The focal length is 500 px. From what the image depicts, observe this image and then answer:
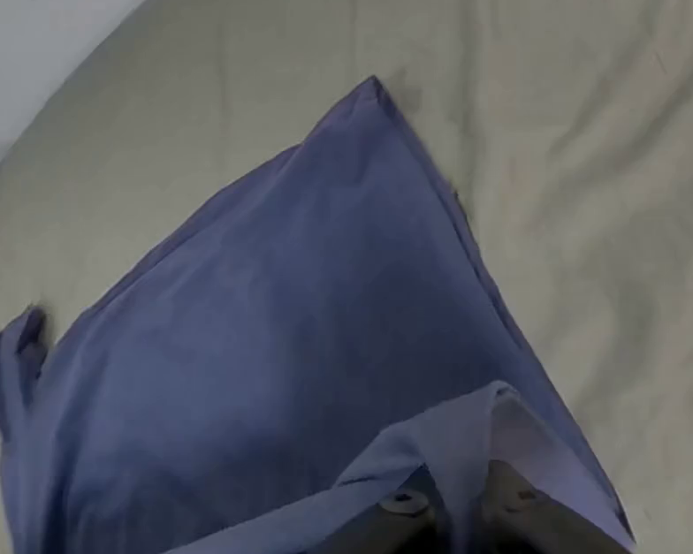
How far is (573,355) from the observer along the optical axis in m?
0.20

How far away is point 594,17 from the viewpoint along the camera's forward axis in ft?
0.87

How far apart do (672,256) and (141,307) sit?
35.8 cm

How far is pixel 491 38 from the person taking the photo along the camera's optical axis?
0.992 ft

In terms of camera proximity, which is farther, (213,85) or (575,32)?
(213,85)

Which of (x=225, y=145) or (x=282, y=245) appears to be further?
(x=225, y=145)

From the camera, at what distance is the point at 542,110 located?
0.26 m

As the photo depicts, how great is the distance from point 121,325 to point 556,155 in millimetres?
339

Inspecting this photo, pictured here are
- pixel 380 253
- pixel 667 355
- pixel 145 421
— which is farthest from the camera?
pixel 145 421

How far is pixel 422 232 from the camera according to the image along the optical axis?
0.27 metres

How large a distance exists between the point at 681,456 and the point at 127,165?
533 millimetres

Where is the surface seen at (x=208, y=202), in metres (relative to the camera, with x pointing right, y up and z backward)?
(-0.110, 0.056, -0.388)

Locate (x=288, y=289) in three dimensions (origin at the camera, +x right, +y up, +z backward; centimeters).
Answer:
(-3.5, -0.8, -30.7)

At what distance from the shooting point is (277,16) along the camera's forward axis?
1.534 ft

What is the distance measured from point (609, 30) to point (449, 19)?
0.12 m

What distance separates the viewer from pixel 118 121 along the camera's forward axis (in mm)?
577

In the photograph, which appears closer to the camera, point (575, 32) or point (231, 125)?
point (575, 32)

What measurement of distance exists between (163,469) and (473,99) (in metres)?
0.30

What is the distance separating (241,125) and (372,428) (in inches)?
10.95

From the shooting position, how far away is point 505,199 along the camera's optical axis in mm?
250

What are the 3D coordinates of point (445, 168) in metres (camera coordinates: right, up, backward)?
(0.055, 0.062, -0.279)

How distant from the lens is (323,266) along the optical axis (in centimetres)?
29.7

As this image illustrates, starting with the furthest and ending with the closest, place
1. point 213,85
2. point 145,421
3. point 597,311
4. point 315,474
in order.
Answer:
point 213,85, point 145,421, point 315,474, point 597,311
